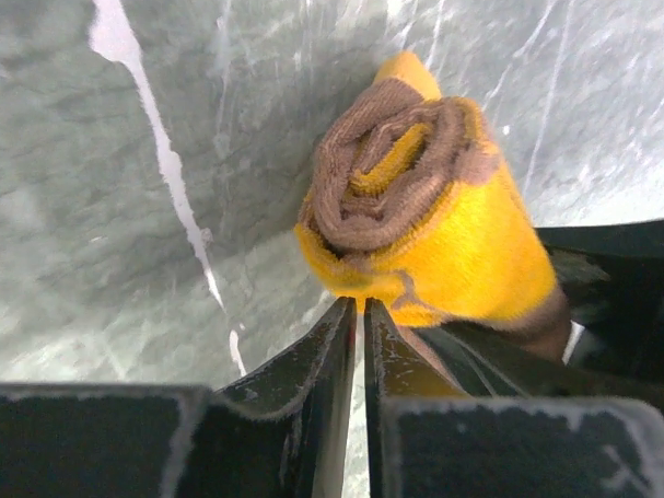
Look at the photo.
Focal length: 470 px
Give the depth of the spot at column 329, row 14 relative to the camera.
approx. 15.4 centimetres
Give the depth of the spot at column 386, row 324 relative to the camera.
approx. 11.5 centimetres
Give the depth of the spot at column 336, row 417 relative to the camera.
approx. 12.0 centimetres
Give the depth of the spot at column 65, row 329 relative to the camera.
approx. 13.9 centimetres
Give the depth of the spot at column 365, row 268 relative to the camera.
approx. 13.4 centimetres
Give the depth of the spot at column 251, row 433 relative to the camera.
approx. 4.6 centimetres
